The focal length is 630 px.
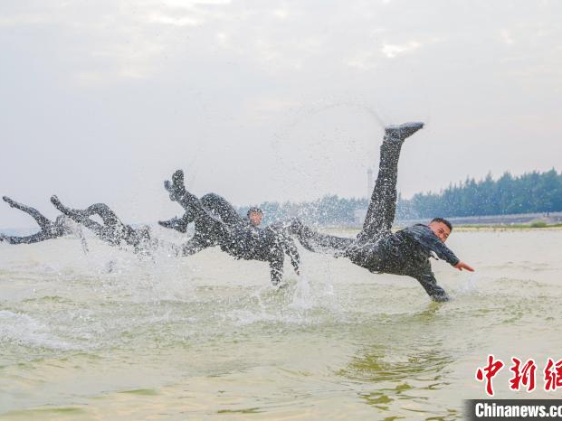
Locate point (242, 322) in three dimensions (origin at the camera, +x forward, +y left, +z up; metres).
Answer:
(8.36, 0.52, -1.51)

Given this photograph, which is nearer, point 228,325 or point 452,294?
point 228,325

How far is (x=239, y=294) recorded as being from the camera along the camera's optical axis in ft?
40.9

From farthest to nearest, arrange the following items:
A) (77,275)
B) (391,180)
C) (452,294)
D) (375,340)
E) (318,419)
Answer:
(77,275), (452,294), (391,180), (375,340), (318,419)

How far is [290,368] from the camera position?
5.91m

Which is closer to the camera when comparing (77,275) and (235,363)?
(235,363)

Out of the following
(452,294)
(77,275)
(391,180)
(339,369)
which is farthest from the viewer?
(77,275)

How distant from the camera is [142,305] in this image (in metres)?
10.3

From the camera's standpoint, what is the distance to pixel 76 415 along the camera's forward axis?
4523mm

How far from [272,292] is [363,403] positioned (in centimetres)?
760

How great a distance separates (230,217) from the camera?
12.3 metres

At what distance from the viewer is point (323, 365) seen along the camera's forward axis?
19.9 ft

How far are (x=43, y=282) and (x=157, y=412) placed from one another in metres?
12.4

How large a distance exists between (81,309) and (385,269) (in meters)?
4.82

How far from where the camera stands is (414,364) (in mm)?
6014

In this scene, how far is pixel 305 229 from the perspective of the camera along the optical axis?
33.4 feet

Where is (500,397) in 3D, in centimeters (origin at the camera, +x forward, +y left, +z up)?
(483, -169, -143)

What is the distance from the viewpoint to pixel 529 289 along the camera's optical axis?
38.9ft

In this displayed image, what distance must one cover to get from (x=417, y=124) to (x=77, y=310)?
19.5 feet

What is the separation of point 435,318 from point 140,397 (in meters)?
5.05

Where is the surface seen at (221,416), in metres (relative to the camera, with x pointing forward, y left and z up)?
(4.45, 0.42, -1.47)

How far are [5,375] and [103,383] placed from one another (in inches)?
36.9
